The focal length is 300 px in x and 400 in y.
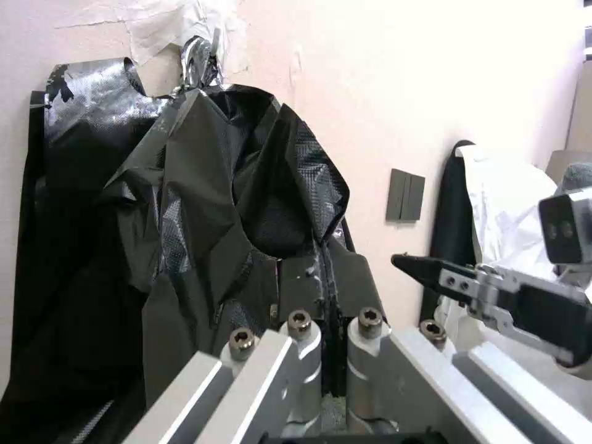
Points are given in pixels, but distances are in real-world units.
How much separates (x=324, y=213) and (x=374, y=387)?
6.9 cm

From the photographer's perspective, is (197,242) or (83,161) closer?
(197,242)

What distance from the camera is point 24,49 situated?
0.243 m

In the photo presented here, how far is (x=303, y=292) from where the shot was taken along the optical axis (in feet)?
0.402

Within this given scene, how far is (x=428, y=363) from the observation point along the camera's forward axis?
0.262 ft

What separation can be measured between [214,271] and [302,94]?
36.0 cm

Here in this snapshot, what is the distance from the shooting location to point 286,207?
0.160 meters

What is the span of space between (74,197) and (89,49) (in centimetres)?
10.4

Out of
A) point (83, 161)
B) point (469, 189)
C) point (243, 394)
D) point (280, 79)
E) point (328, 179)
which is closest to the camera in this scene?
point (243, 394)

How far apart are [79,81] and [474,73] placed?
1020mm

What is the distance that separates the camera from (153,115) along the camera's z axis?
0.923ft

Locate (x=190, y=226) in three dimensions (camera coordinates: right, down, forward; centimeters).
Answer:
(-6.1, 0.0, 17.4)

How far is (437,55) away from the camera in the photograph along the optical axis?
2.484 ft

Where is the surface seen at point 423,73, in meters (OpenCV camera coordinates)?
(0.303, -0.273, 0.720)

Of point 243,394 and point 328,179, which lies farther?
point 328,179

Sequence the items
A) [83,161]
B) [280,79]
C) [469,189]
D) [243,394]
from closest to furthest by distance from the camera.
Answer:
[243,394]
[83,161]
[280,79]
[469,189]

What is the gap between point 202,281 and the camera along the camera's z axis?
0.167 meters

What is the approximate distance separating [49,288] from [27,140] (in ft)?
0.318

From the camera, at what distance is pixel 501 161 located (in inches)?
35.46

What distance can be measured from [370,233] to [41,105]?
578 mm

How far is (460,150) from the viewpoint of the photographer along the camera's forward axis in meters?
0.859

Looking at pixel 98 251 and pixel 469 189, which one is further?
pixel 469 189

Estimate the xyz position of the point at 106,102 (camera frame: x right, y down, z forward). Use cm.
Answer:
(-16.4, -8.0, 26.0)
